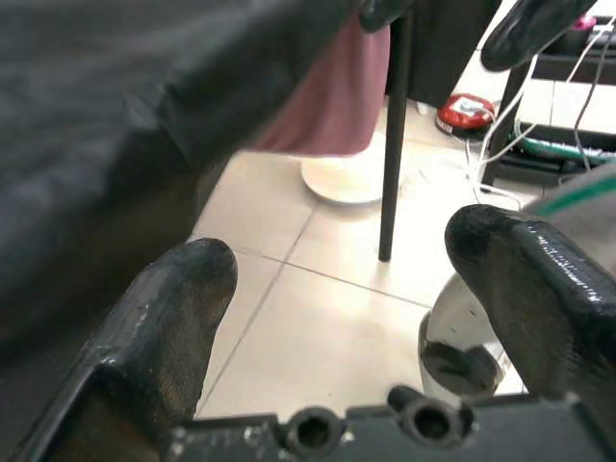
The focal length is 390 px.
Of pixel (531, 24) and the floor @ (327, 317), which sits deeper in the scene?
floor @ (327, 317)
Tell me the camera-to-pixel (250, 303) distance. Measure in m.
0.867
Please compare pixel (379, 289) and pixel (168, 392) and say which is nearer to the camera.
pixel (168, 392)
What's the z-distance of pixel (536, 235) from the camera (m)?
0.075
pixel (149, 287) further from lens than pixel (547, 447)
yes
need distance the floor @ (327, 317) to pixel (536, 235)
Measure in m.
0.793
